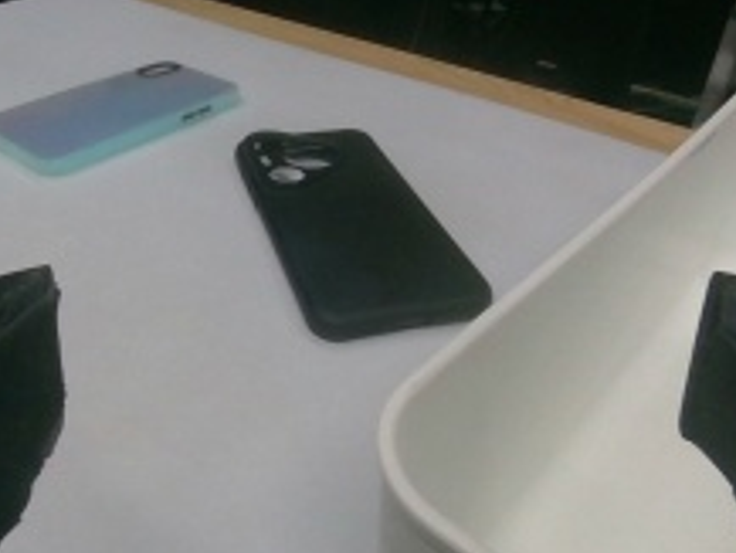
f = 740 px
**Quick one: depth of the long white bin at [602, 439]? Round it.**
10 inches

**Quick one: depth of pixel [59, 174]? Round it.**
15 inches

**Quick one: depth of pixel [401, 412]? Round it.**
5 inches

**Quick one: depth of pixel [384, 330]? Round it.**
11 inches

